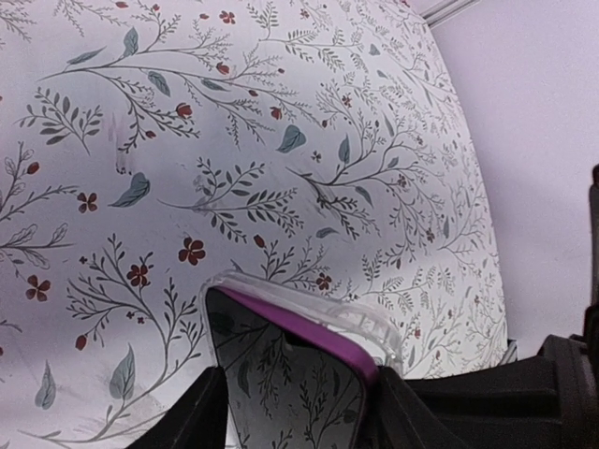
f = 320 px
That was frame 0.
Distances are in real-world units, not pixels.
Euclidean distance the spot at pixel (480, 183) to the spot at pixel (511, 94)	19.8 cm.
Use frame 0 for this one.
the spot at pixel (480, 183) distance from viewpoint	51.1 cm.
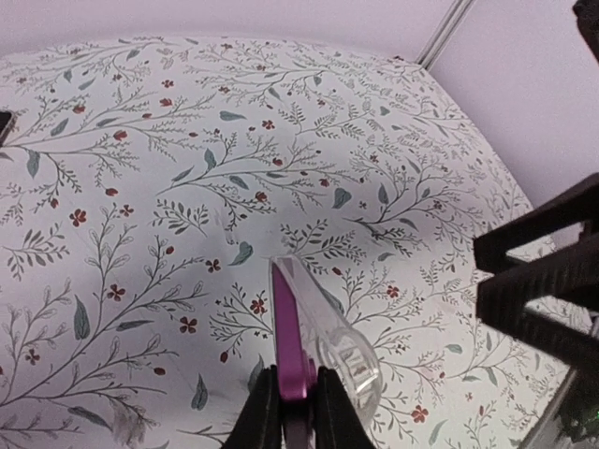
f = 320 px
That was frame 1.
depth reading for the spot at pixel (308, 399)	7.4 cm.
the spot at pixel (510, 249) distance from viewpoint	12.3 cm.
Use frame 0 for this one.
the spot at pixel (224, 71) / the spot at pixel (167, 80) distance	4.8 cm.
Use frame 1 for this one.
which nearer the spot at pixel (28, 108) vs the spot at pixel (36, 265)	The spot at pixel (36, 265).
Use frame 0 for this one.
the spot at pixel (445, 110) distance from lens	47.9 cm.
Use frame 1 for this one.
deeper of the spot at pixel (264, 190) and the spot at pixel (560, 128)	The spot at pixel (560, 128).
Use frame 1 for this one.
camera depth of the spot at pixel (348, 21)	54.9 cm.
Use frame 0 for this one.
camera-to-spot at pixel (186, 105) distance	19.8 cm.
